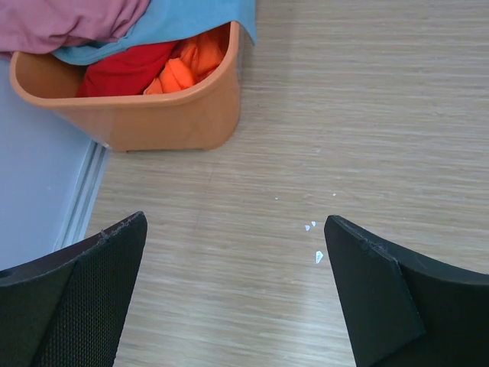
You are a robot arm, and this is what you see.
Q: Determine whether the blue cloth at pixel (x=166, y=21) is within 5 inches of the end-effector fingertips.
A: no
